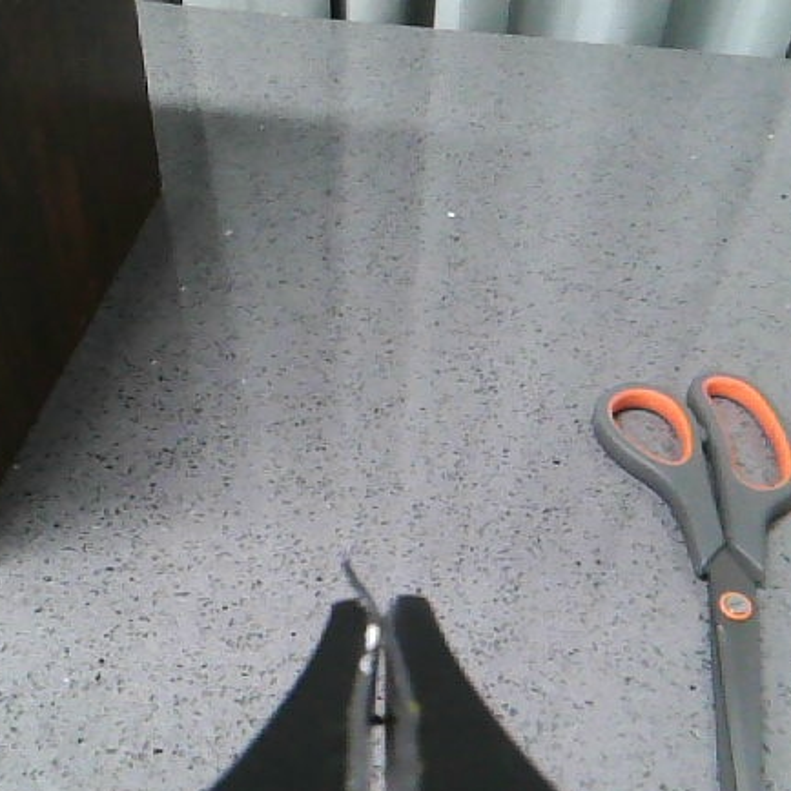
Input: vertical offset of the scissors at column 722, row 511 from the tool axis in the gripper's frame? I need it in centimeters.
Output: For the arm to point straight at the scissors at column 722, row 511, its up/down shift in the gripper's own frame is 7.7 cm down.
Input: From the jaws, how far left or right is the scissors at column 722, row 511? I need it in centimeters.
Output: 12.6 cm to the right to line up with the scissors at column 722, row 511.
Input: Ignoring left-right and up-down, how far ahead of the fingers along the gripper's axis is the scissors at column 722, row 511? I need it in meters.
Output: Roughly 0.197 m.
